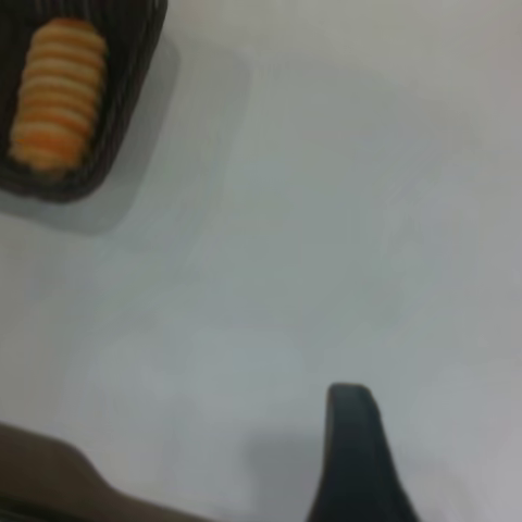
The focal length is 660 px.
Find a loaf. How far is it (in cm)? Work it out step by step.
Location: (59, 92)
Endpoints: (18, 90), (100, 107)
Span in pixels = √((100 - 18)² + (107 - 90)²) = 84 px
True span ≈ 6.5 cm
Distance = focal length × true span / span in pixels = 660 × 6.5 / 84 = 51.1 cm
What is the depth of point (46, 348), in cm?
53.3
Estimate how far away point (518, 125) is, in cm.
58.3
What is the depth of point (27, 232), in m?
0.556
